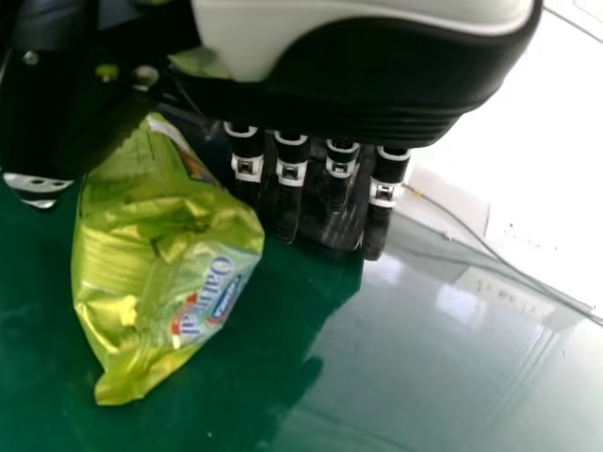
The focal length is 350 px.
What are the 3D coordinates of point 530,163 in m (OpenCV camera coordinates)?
(0.462, -0.129, 0.715)

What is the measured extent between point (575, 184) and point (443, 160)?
330mm

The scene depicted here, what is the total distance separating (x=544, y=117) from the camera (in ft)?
2.254

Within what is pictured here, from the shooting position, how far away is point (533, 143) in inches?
27.73

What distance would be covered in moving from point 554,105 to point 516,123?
0.106m

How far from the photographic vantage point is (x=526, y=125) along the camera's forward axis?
2.292 ft

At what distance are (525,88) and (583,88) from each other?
154mm

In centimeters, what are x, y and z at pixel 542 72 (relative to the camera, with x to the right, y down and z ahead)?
(48.3, -33.1, 66.4)

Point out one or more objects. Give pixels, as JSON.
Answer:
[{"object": "packet", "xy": [165, 264]}]

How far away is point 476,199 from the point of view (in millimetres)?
754

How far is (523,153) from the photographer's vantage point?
71.4 centimetres

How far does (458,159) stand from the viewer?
2.432 feet

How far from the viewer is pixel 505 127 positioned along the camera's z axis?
708mm

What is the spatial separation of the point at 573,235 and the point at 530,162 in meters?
0.211

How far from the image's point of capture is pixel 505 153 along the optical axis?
0.721 m
